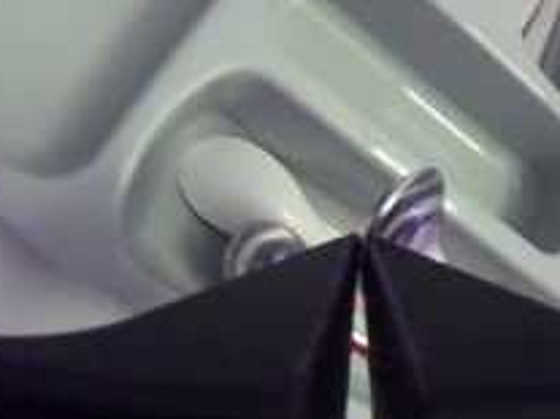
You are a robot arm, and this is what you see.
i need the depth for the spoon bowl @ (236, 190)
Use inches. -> 7 inches.
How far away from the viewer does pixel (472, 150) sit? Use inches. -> 8 inches.
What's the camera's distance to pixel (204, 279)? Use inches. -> 7 inches.
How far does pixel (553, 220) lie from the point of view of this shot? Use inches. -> 8 inches.
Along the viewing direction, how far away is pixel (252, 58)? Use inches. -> 6 inches.
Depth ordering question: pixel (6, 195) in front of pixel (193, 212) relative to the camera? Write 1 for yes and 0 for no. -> 1
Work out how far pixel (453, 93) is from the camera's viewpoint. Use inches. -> 8 inches.
